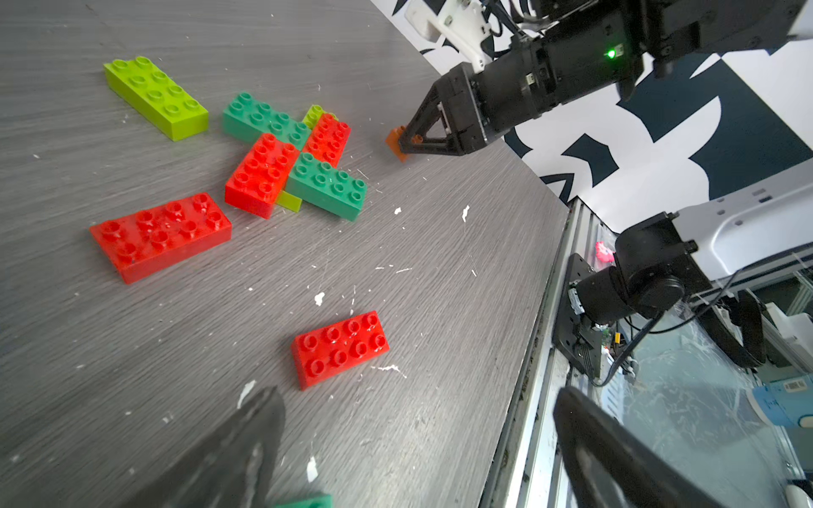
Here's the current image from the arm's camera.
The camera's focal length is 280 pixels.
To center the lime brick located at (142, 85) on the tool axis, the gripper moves 21.3 cm left and 9.1 cm up.
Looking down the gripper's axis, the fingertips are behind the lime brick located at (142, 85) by 18.9 cm.
